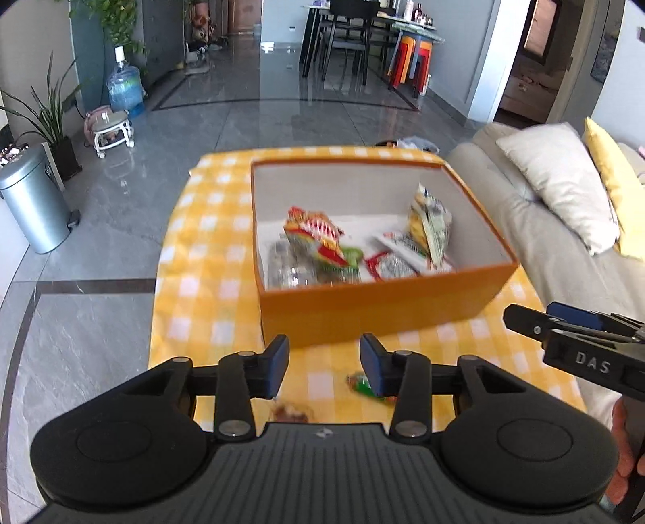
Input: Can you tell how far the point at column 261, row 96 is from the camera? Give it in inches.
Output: About 75.2 inches.
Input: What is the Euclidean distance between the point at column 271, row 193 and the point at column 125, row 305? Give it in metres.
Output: About 0.657 metres.
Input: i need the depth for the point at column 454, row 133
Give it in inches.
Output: About 73.5 inches.
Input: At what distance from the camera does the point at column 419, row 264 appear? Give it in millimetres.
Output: About 376 millimetres.
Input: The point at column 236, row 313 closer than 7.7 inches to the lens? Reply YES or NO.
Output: NO.
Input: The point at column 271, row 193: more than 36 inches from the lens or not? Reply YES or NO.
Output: NO.
